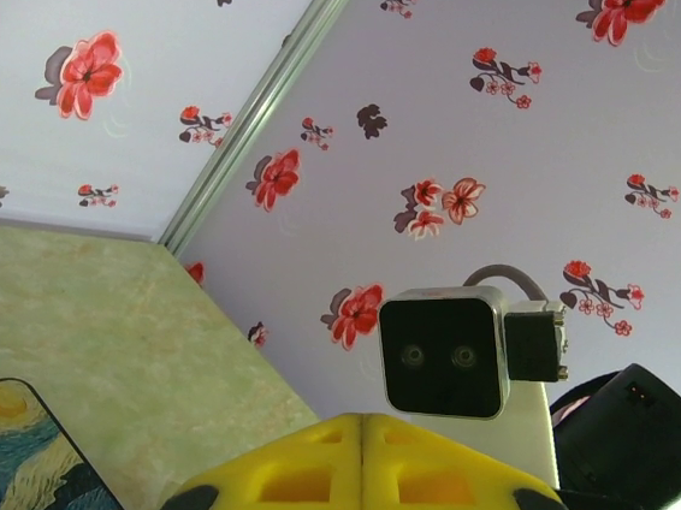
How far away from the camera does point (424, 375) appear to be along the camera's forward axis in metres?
0.163

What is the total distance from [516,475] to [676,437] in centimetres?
16.9

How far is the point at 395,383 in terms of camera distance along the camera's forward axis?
168 millimetres

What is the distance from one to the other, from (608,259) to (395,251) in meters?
0.299

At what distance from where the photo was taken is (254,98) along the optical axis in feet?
2.717

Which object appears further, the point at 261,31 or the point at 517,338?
the point at 261,31

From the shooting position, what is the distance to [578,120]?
0.642m

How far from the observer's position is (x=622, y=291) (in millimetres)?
608

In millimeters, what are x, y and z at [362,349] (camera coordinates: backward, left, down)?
(-750, -36, 150)

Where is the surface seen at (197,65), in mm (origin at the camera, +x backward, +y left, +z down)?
(-711, 212, -282)

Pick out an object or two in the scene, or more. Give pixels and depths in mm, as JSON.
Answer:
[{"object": "Starry Night box", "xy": [21, 479], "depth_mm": 280}]

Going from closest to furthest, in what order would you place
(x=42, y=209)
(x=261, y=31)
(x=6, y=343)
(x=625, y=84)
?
(x=6, y=343), (x=625, y=84), (x=42, y=209), (x=261, y=31)

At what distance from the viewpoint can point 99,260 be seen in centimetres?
68.8

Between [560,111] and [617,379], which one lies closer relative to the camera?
[617,379]

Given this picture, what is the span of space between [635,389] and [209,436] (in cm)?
45.1

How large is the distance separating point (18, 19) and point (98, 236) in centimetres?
33.2

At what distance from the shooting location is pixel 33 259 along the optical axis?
0.598 m

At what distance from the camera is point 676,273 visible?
583mm
